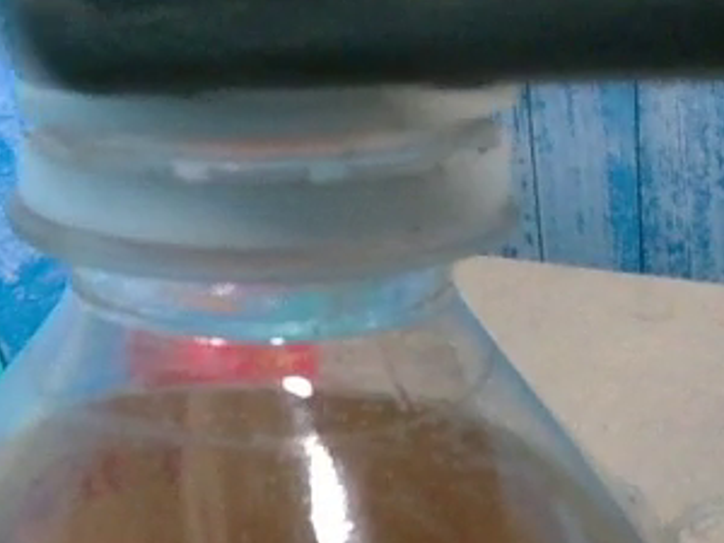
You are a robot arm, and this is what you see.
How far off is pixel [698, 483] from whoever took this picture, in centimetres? The distance from the camera to pixel [698, 483] is 43.9 cm.
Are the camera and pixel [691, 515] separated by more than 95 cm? No
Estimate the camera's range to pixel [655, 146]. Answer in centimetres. The camera sees pixel [655, 146] at a depth of 68.3 cm.
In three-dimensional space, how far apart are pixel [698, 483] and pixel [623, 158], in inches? The distance from pixel [698, 483] to pixel [623, 158] is 12.5 in.
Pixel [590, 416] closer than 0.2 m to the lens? No
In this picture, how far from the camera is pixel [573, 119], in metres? Looking through the camera, pixel [573, 119] is about 0.711 m away.
